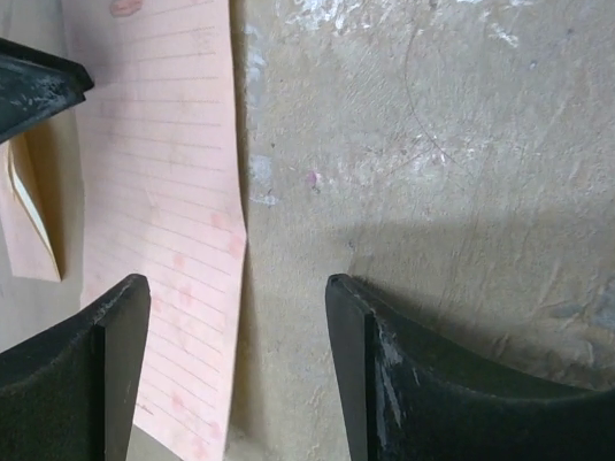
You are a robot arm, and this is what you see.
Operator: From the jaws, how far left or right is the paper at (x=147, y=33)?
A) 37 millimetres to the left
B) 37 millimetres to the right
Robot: A) 37 millimetres to the left
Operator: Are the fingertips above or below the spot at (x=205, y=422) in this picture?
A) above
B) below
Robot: A) above
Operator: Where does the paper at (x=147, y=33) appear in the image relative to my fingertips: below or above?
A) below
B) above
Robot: B) above
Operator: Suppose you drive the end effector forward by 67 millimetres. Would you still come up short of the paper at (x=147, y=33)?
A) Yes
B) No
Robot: A) Yes
